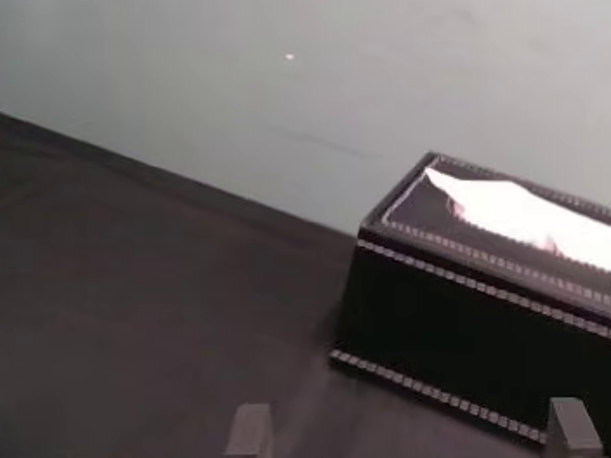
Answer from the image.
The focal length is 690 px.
**Question:** Compute the depth of the black leather tissue box at <584, 316> in camera coordinates.
[A] 43.1 in
[B] 12.3 in
[C] 23.0 in
**Answer:** B

**Question:** depth of pixel <597, 280>
[A] 22.6 in
[B] 13.1 in
[C] 4.4 in
[D] 7.5 in
**Answer:** B

**Question:** does pixel <332, 405> sit further than 29 in away from the lens
[A] Yes
[B] No
**Answer:** B

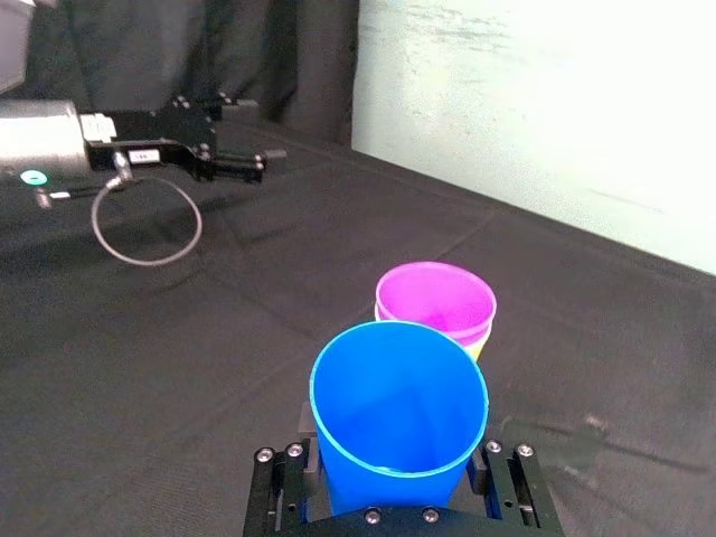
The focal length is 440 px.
**Question:** Compute the depth of the purple cup at <436, 303> in camera coordinates.
[A] 10.7 in
[B] 5.1 in
[C] 22.2 in
**Answer:** A

**Question:** depth of the blue cup at <397, 392>
[A] 1.8 in
[B] 14.0 in
[C] 3.6 in
[D] 7.1 in
**Answer:** D

**Question:** does pixel <678, 489> sit further than 6 in away from the lens
[A] No
[B] Yes
**Answer:** B

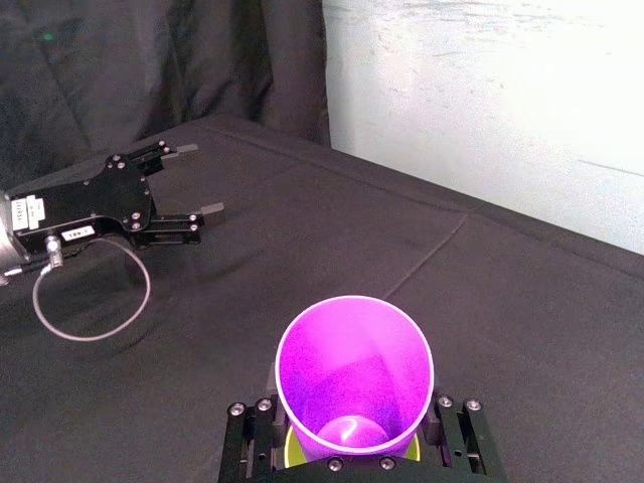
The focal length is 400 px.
**Question:** Compute the depth of pixel <291, 248> in camera coordinates.
[A] 17.4 in
[B] 37.2 in
**Answer:** A

**Question:** depth of pixel <435, 135>
[A] 17.8 in
[B] 31.4 in
**Answer:** B

**Question:** does the purple cup at <353, 367> sit further than 12 in away from the lens
[A] No
[B] Yes
**Answer:** A

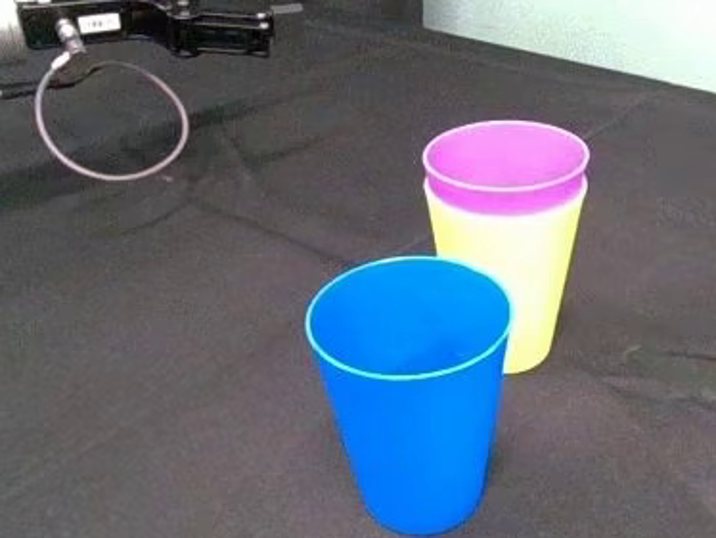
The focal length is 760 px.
**Question:** Compute the depth of the blue cup at <412, 387> in camera coordinates.
[A] 16.8 in
[B] 8.1 in
[C] 34.9 in
**Answer:** B

**Question:** depth of the purple cup at <506, 165>
[A] 12.7 in
[B] 3.4 in
[C] 6.6 in
**Answer:** A

**Question:** does pixel <395, 223> sit further than 10 in away from the lens
[A] No
[B] Yes
**Answer:** B

